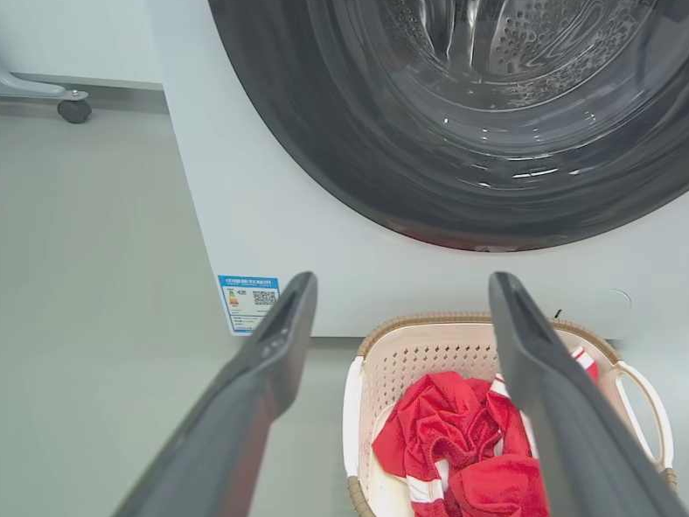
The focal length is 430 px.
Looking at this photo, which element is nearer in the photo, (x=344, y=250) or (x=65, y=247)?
(x=344, y=250)

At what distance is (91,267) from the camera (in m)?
0.71

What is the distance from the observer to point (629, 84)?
0.37 m

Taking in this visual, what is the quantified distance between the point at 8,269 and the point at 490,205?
707mm

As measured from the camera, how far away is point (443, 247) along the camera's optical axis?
451mm

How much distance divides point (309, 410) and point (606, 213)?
420 mm

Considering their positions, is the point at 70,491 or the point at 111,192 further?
the point at 111,192

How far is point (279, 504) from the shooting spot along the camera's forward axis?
1.500 feet

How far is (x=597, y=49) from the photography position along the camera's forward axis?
36.5 cm

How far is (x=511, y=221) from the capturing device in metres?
0.42

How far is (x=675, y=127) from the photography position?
1.182ft

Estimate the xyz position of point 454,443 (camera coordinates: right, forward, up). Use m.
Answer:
(0.114, 0.424, -0.192)

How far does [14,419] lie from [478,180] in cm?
59.1

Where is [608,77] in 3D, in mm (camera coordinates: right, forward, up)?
(249, 374, 173)

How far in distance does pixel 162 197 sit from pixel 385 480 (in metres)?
0.67

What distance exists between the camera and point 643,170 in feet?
1.25

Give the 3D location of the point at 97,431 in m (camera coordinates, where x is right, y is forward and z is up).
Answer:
(-0.286, 0.522, -0.203)

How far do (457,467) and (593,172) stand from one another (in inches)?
13.01

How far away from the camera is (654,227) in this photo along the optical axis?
0.44m

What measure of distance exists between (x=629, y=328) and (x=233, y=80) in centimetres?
60.4

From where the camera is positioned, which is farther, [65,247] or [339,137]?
[65,247]
